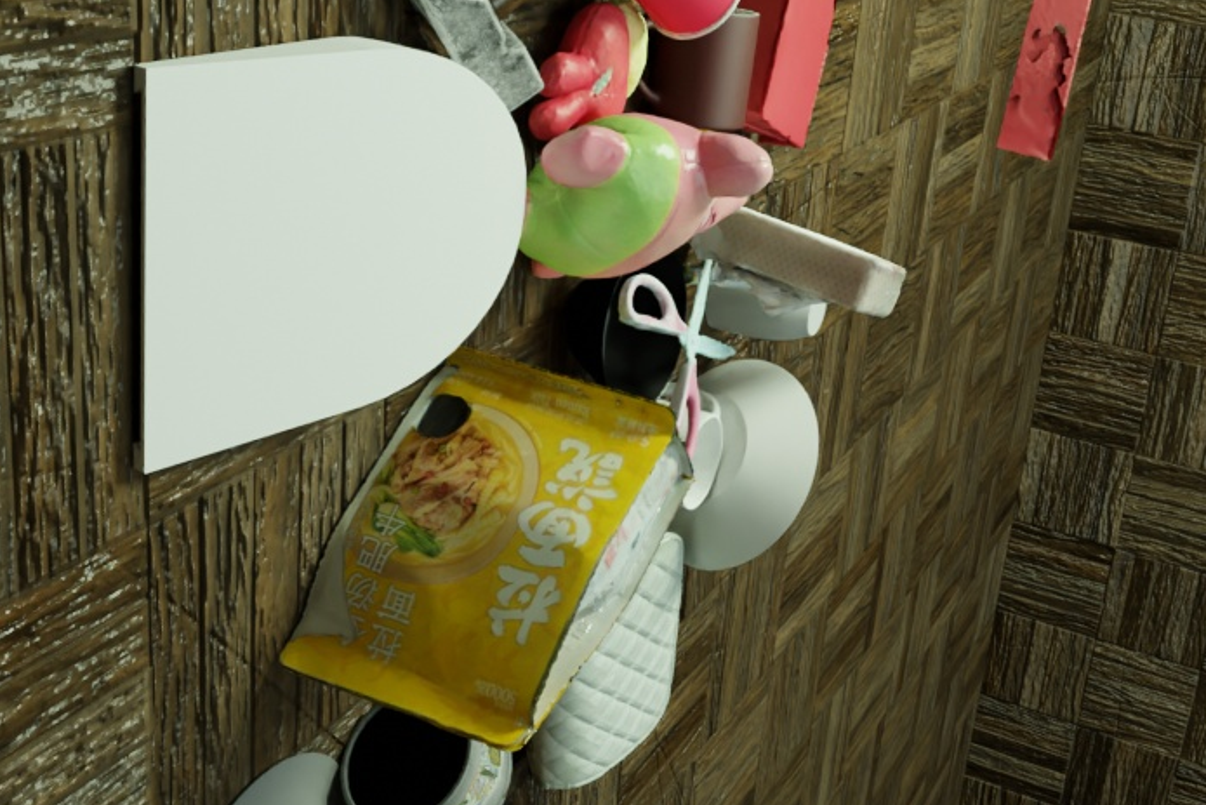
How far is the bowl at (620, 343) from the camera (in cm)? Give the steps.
Endpoints: (654, 263), (654, 398)
Real size ≈ 9.7 cm
Size in pixels = 398 - 263 = 135 px
Focal length ≈ 1590 px
Distance = focal length * real size / size in pixels = 1590 * 9.7 / 135 = 114.2 cm
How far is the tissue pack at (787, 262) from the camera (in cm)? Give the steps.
Endpoints: (703, 231), (898, 300)
Real size ≈ 16.0 cm
Size in pixels = sqrt((898 - 703)^2 + (300 - 231)^2) = 207 px
Distance = focal length * real size / size in pixels = 1590 * 16.0 / 207 = 122.9 cm
